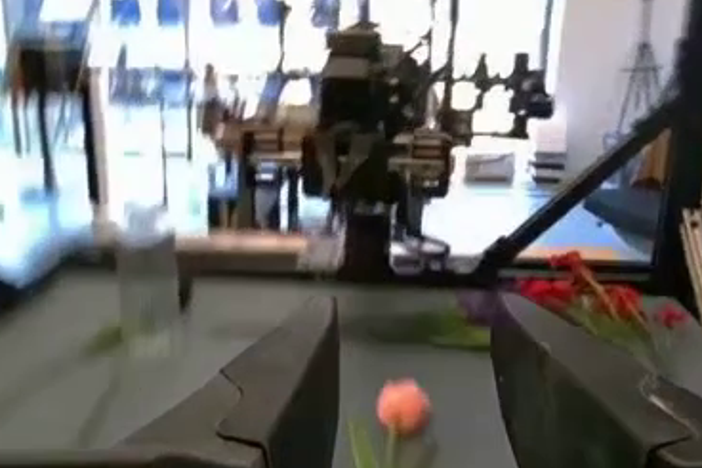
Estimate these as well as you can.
Tell me how much farther the gripper must advance to line up with the pink tulip.
about 11.4 in

Should the gripper go up or down in the onboard camera view so it's aimed squarely at the pink tulip?
down

